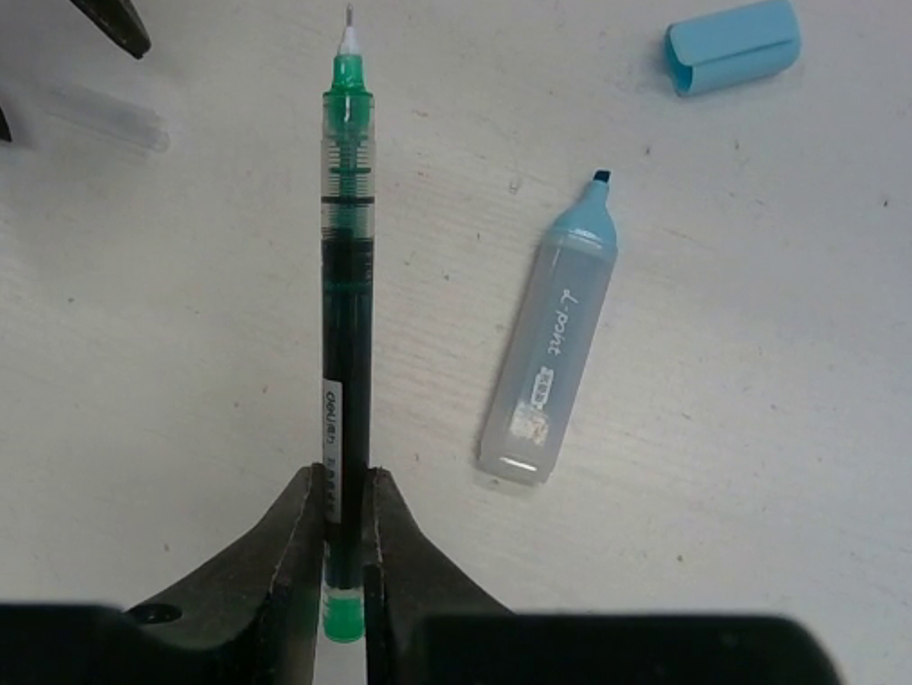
What would a ruler say the blue cap seen at (x=748, y=42) is, lengthwise? Tell me briefly. Answer: Roughly 41 mm at its longest.
Tell me how wide the blue cap seen at (x=748, y=42) is. Tell me briefly. Answer: Around 23 mm, I'd say.
what is distance of the blue cap seen at (x=748, y=42) to the camera
Tell me briefly. Answer: Approximately 225 mm.
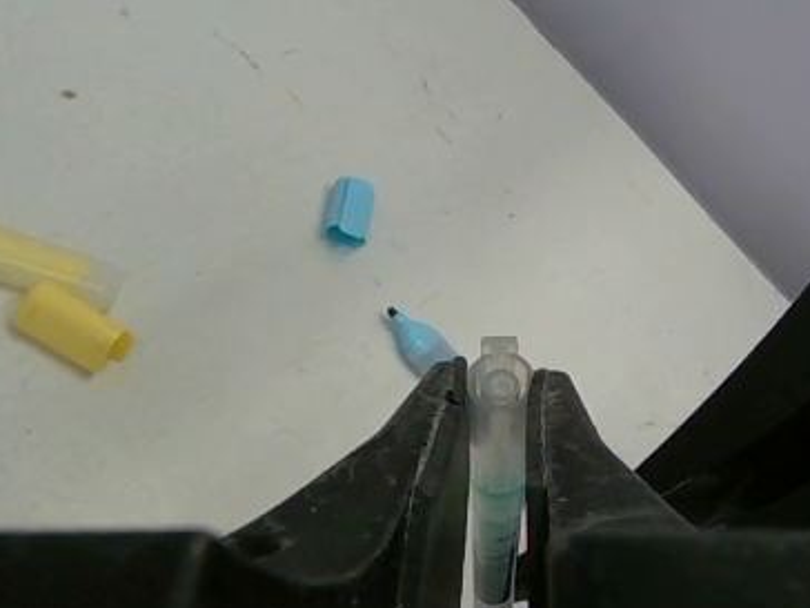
Tell me how wide the yellow cap seen at (x=54, y=317) is. Tell me briefly. Answer: Around 24 mm, I'd say.
what is distance of the small blue cap seen at (x=352, y=199) to the camera
Tell me briefly. Answer: Approximately 487 mm.
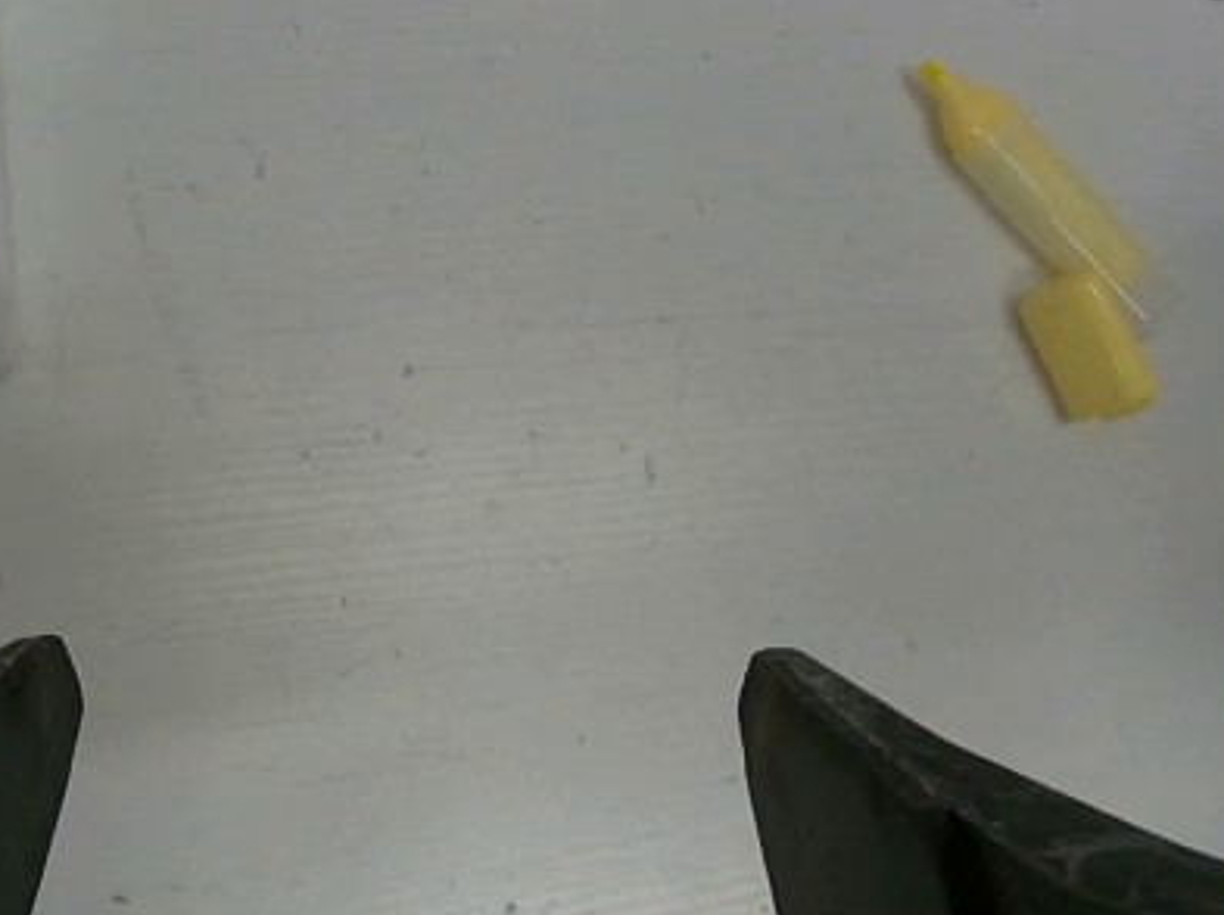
what is distance of the yellow marker seen at (x=1097, y=365) to the camera
Tell me briefly. Answer: Approximately 342 mm.
